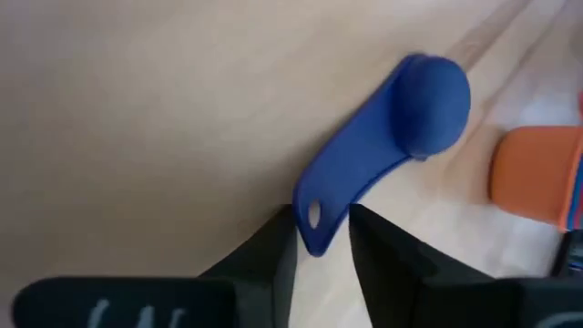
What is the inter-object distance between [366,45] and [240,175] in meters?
0.08

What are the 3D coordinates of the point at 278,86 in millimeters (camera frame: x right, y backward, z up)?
(-4, -94, 25)

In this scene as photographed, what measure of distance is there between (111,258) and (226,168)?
0.118ft

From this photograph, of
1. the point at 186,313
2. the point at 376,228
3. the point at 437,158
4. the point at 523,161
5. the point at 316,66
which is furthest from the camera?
the point at 523,161

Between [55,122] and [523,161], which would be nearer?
[55,122]

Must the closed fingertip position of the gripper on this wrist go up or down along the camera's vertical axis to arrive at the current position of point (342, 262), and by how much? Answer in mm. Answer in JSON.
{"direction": "down", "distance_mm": 26}

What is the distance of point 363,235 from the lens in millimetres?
86

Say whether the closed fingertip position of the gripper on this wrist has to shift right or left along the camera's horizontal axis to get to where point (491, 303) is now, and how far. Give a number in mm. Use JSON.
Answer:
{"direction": "right", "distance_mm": 16}

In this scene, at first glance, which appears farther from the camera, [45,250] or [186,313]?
[45,250]

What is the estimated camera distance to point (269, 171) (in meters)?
0.10

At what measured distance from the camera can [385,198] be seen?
0.15m

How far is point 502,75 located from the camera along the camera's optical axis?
0.24m

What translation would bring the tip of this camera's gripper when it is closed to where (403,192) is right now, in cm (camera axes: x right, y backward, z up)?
(5.1, -5.5, 0.3)

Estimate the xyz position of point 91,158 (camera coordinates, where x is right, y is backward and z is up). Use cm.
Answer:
(-4.4, -6.3, 0.2)

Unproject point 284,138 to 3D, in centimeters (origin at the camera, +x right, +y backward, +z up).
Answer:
(-0.3, -9.9, 0.9)

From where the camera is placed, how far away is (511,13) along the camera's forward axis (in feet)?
0.78

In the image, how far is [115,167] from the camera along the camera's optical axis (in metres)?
0.07

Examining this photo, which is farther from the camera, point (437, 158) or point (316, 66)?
point (437, 158)

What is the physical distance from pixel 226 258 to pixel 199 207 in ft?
0.07

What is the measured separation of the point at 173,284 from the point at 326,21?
0.10 m

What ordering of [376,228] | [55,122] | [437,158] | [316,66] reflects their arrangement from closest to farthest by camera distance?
[55,122] < [376,228] < [316,66] < [437,158]

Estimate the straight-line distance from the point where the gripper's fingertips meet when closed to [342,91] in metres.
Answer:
0.05

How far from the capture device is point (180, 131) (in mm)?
75

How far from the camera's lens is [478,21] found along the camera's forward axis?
7.74 inches

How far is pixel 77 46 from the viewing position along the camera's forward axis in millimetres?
59

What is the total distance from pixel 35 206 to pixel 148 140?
0.03 m

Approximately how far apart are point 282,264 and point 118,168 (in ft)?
0.14
